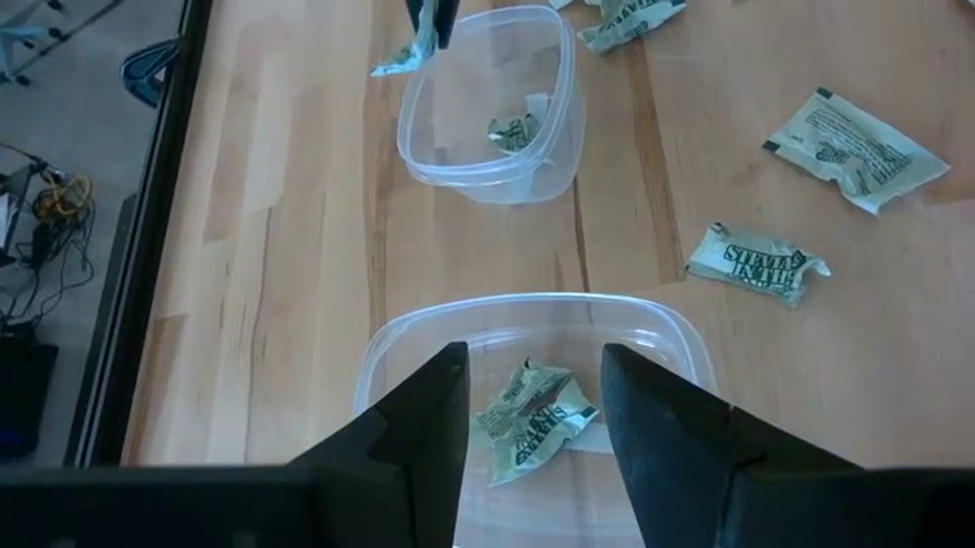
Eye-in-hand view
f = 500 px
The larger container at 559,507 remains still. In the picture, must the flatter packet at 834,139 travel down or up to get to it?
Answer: Down
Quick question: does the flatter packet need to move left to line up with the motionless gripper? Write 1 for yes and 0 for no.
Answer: 1
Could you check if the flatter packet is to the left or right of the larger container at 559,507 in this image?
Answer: Right
